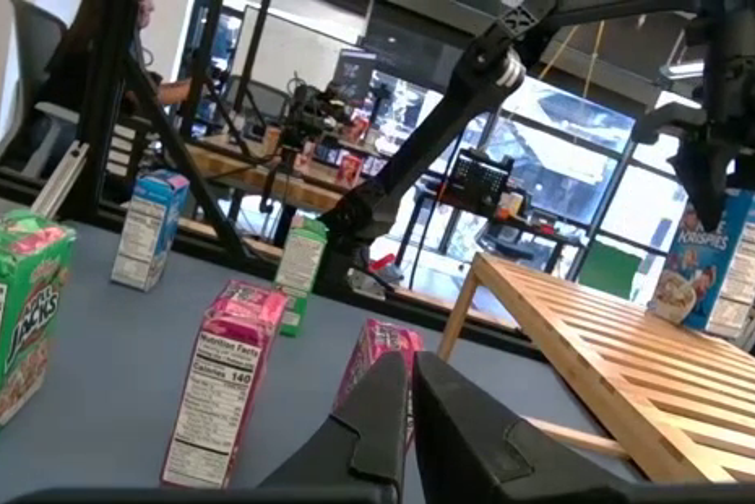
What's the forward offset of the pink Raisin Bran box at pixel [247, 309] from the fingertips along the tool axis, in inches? Estimated 7.5 in.
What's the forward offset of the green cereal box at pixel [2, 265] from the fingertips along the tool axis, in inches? Estimated 6.4 in.
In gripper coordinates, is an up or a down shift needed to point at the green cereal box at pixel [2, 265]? Move down.
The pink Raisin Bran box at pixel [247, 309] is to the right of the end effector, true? No
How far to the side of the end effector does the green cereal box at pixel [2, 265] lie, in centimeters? Around 19.8 cm left.
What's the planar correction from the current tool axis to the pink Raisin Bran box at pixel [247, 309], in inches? Move 3.1 in left and 2.3 in down.
